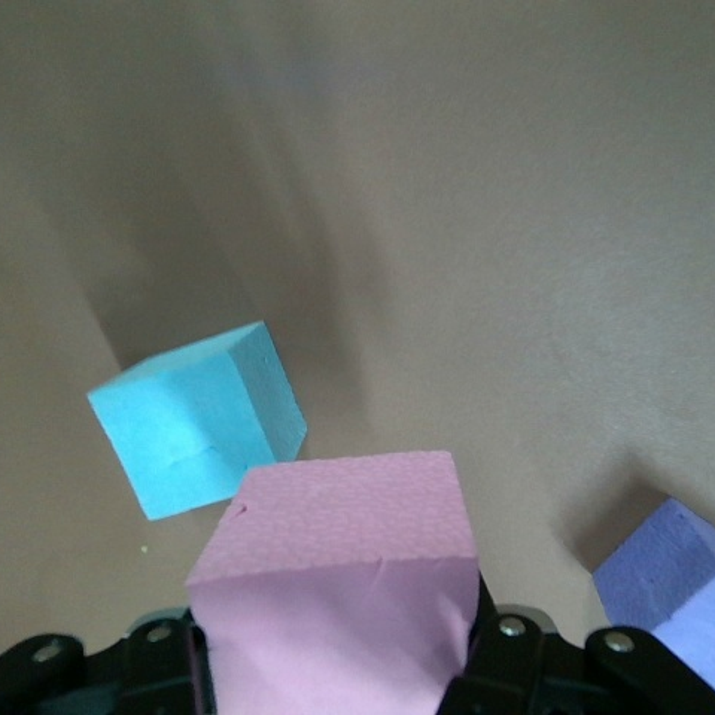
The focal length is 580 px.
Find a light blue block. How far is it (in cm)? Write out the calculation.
Location: (201, 413)
Edge pixels: (118, 457), (289, 387)
Apparent size = sqrt((289 - 118)**2 + (457 - 387)**2) = 185 px
Physical size ~ 7.7 cm
Distance = focal length * physical size / apparent size = 580 * 7.7 / 185 = 24.1 cm
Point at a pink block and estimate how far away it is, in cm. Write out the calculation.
Location: (334, 580)
Edge pixels: (190, 596), (477, 580)
Apparent size = sqrt((477 - 190)**2 + (596 - 580)**2) = 287 px
Physical size ~ 5.9 cm
Distance = focal length * physical size / apparent size = 580 * 5.9 / 287 = 11.9 cm
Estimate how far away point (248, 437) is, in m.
0.225
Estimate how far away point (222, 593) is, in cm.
11.6
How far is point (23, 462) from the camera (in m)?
0.299
